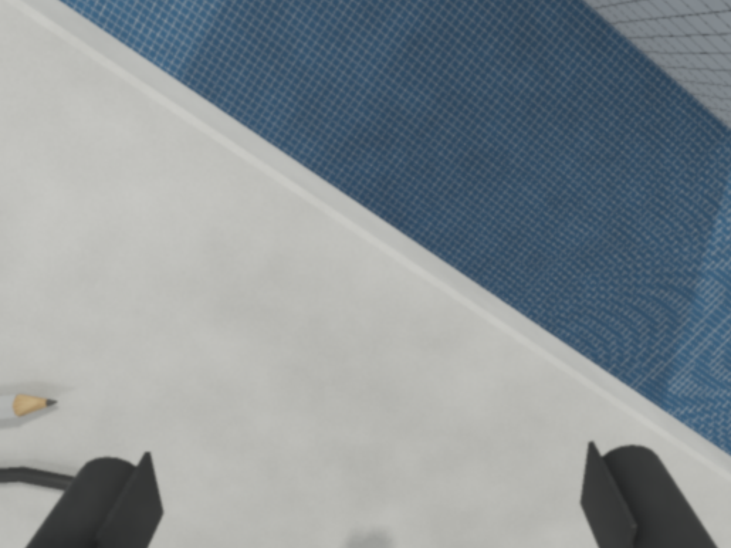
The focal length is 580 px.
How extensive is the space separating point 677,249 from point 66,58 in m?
1.210

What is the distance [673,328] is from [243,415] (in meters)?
1.222

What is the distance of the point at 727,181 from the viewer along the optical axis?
1089mm

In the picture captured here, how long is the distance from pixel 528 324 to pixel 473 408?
0.039 m

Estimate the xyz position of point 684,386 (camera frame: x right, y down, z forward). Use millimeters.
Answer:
(714, 252, 1257)

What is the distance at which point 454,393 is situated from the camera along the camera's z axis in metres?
0.204

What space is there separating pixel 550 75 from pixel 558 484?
0.957m

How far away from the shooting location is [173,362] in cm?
20.1

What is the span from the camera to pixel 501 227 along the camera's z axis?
113.4 cm

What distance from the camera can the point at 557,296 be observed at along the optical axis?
1184 millimetres

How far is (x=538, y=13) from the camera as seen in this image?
3.256 feet

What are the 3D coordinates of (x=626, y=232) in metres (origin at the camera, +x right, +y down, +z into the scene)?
(0.522, -0.084, 1.131)

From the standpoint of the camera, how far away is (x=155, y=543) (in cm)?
23.1

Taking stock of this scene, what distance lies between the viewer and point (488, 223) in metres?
1.131

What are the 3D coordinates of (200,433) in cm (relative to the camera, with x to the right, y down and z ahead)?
(-5.9, 5.8, 21.1)

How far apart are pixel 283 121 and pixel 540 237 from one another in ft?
1.786

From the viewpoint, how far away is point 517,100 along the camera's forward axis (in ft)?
3.430

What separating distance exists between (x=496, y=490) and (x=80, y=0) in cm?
109.5
